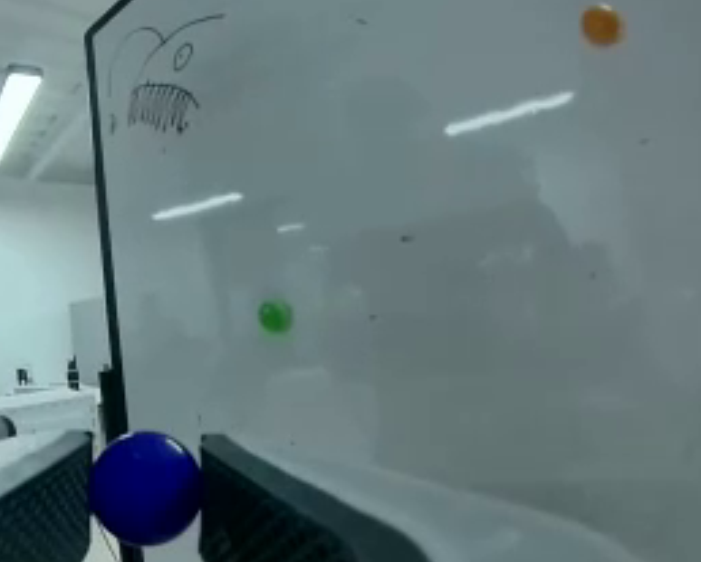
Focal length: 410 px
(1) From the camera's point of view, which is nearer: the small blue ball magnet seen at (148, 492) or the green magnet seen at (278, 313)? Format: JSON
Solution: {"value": "small blue ball magnet"}
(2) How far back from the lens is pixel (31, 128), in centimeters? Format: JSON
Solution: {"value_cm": 239.4}
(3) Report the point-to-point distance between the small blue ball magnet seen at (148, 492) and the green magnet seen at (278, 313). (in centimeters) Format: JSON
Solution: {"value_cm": 31.3}
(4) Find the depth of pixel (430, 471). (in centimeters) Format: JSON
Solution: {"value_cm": 35.8}
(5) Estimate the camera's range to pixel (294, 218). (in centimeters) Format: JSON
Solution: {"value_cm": 39.7}
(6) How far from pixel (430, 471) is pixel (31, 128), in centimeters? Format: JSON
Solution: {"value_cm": 347.9}
